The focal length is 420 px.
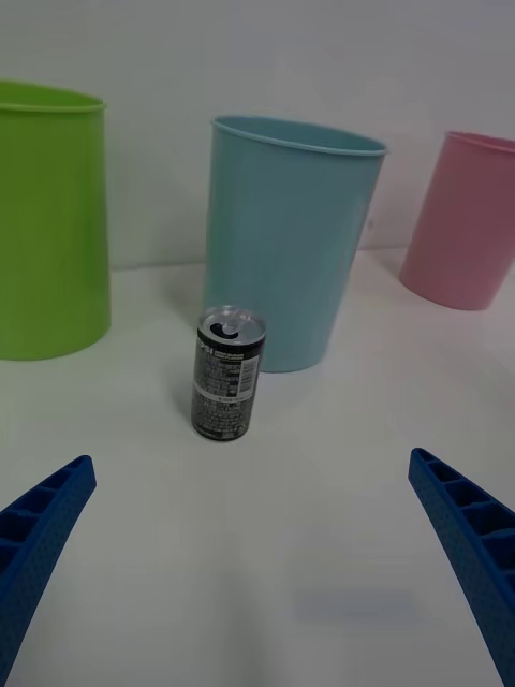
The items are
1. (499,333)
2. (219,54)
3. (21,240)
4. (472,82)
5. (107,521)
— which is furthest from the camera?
(472,82)

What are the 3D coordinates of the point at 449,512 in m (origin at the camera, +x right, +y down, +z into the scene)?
(0.052, 0.045, 0.113)

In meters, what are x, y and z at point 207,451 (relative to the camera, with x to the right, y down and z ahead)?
(-0.040, 0.087, 0.345)

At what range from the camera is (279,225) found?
14.14 inches

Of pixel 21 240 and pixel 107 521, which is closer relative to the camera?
pixel 107 521

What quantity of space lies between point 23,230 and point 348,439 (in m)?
0.33

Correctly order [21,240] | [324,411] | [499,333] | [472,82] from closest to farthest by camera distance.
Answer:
[21,240] < [324,411] < [499,333] < [472,82]

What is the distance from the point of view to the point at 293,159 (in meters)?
0.33

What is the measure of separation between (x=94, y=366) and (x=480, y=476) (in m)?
0.37

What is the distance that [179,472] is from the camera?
323 mm

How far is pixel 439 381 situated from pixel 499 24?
0.58 metres

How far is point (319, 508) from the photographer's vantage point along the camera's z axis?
310 mm

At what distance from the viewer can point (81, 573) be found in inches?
9.93

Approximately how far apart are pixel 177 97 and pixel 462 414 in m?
0.49

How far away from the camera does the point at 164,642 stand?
227mm

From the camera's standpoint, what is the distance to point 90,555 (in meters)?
0.26

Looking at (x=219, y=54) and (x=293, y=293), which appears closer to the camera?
(x=293, y=293)

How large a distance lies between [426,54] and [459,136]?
134 mm

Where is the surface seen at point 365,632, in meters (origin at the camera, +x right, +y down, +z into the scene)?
(0.064, 0.167, 0.243)

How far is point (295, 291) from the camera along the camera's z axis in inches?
15.58

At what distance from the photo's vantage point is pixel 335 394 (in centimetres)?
42.9

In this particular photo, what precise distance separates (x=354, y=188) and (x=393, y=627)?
315 mm
